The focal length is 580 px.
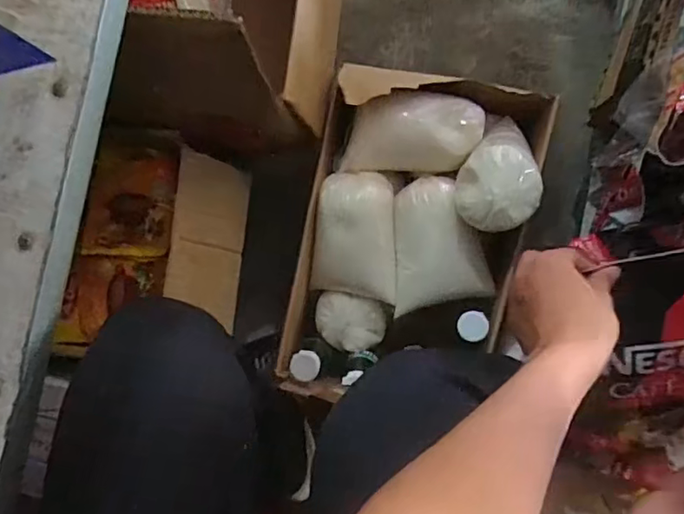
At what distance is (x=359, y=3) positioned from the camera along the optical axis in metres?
0.913

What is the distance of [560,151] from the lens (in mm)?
804

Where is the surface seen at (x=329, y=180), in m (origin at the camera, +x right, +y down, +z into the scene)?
(-0.016, -0.096, 0.728)

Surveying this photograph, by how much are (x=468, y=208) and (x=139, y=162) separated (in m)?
0.384

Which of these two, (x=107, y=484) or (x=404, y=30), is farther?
(x=404, y=30)

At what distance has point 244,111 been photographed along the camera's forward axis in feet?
2.338

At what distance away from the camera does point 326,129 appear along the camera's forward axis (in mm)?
728

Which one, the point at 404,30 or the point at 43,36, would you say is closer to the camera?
the point at 43,36

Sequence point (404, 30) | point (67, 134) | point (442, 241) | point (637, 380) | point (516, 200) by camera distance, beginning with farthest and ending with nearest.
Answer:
1. point (404, 30)
2. point (442, 241)
3. point (516, 200)
4. point (637, 380)
5. point (67, 134)

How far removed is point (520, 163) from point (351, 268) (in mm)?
236

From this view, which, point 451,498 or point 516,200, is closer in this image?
point 451,498

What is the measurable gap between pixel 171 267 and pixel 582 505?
0.598 meters

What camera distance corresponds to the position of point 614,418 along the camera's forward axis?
24.44 inches

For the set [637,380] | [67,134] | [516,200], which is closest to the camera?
[67,134]

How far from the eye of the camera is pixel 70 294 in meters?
0.693

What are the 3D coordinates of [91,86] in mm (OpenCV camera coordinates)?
(-174, -119, 405)

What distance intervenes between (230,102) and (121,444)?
43.6 centimetres

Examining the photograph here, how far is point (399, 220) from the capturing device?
73.0 centimetres

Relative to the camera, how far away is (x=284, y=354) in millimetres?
724

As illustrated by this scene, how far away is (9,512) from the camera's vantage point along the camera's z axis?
1.265ft

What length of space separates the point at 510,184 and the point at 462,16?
17.08 inches

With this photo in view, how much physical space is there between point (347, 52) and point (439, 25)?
0.154 m

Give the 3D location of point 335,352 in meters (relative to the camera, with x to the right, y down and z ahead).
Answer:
(-0.009, 0.126, 0.775)
